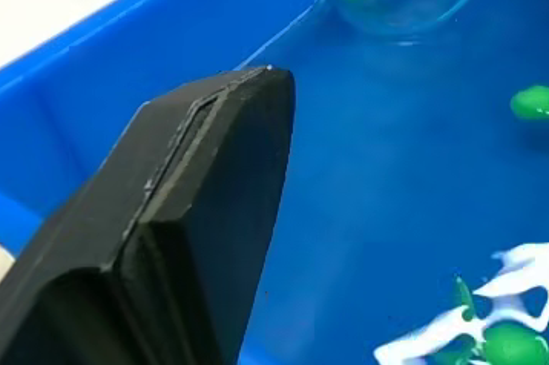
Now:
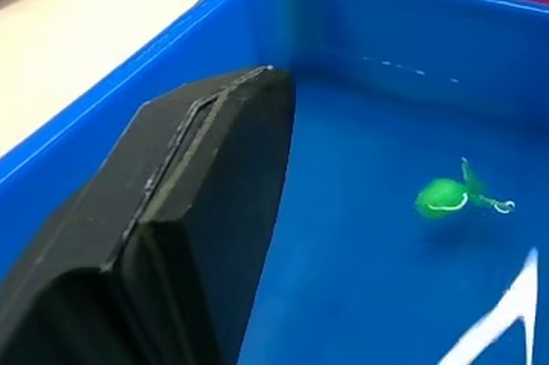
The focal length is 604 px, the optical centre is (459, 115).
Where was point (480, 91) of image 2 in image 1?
out of view
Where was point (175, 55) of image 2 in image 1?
out of view
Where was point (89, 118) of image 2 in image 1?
out of view
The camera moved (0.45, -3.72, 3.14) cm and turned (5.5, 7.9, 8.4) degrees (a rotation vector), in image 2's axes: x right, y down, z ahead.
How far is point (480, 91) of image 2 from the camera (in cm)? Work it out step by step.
Same point in image 1: out of view, so can't triangulate
Estimated depth ≈ 31.9 cm
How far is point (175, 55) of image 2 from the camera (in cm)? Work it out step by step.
Same point in image 1: out of view, so can't triangulate
Estimated depth ≈ 24.7 cm
